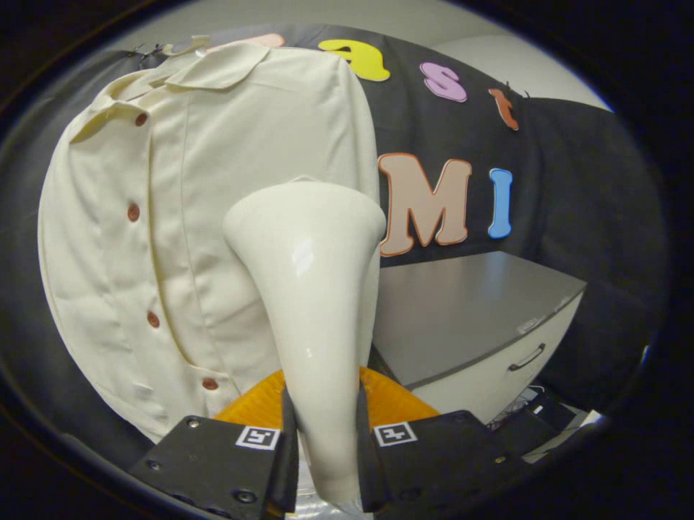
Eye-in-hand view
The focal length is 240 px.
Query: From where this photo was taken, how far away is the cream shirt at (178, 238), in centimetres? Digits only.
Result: 14.2
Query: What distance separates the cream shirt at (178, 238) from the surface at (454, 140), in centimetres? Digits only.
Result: 77.2
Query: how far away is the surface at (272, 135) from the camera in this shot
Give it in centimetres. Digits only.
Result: 14.9
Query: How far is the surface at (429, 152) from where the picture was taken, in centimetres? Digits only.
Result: 58.4
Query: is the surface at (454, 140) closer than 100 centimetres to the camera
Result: yes
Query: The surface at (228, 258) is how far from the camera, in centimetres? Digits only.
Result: 15.6
